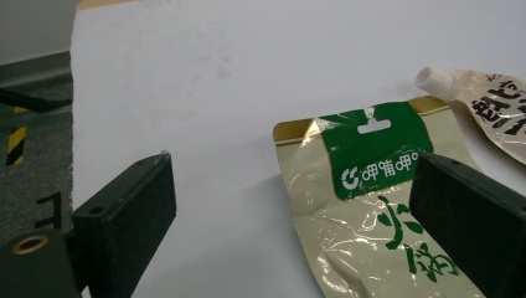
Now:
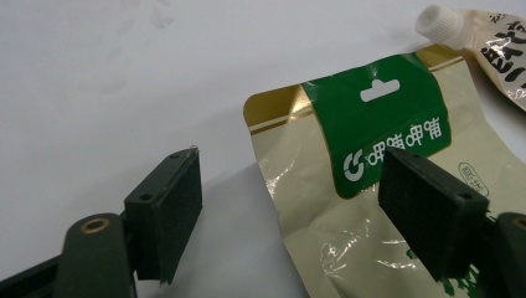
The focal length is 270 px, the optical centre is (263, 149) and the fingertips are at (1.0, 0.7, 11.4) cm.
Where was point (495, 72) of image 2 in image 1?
[481, 120]
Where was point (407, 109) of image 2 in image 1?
[397, 142]
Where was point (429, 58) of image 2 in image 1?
[419, 106]
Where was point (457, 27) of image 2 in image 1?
[446, 84]
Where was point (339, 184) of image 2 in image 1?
[337, 189]
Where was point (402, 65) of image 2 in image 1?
[394, 109]
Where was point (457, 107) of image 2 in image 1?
[442, 144]
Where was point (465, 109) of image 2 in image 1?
[450, 146]
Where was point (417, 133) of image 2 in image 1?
[405, 161]
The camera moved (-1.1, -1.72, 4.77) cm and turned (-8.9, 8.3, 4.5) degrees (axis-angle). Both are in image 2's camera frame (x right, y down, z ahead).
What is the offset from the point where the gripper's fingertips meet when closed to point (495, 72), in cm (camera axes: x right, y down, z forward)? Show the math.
In image 1: (481, 120)
Lens distortion: small
Corrected for the turn = (481, 120) rotated by (8.9, -8.3, -4.5) degrees = (424, 67)
Shift in x = 424 - 495 = -71 px
Pixels from centre = 424 - 263 = 161 px
Depth = (focal length × move right - pixels from centre × move ahead) / shift = (270 × (-1.1) - 161 × 4.77) / (-71) = (-297 - 767.97) / (-71) = -1064.97 / (-71) = 15.0 cm
Right of the camera = (x - centre x) × depth / focal length = (495 - 263) × 15.0 / 270 = 12.9 cm
Down from the camera = (y - centre y) × depth / focal length = (72 - 149) × 15.0 / 270 = -4.3 cm
Offset = (right, down, depth) - fingertips = (12.9, -4.3, 15.0) - (1.0, 0.7, 11.4) = (11.9, -5.0, 3.6) cm
Between the fingers? no
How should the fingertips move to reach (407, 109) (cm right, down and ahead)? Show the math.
In image 1: (397, 142)
Lens distortion: small
Corrected for the turn = (397, 142) rotated by (8.9, -8.3, -4.5) degrees = (351, 92)
Shift in x = 351 - 407 = -56 px
Pixels from centre = 351 - 263 = 88 px
Depth = (focal length × move right - pixels from centre × move ahead) / shift = (270 × (-1.1) - 88 × 4.77) / (-56) = (-297 - 419.76) / (-56) = -716.76 / (-56) = 12.8 cm
Right of the camera = (x - centre x) × depth / focal length = (407 - 263) × 12.8 / 270 = 6.8 cm
Down from the camera = (y - centre y) × depth / focal length = (109 - 149) × 12.8 / 270 = -1.9 cm
Offset = (right, down, depth) - fingertips = (6.8, -1.9, 12.8) - (1.0, 0.7, 11.4) = (5.8, -2.6, 1.4) cm
Between the fingers? no
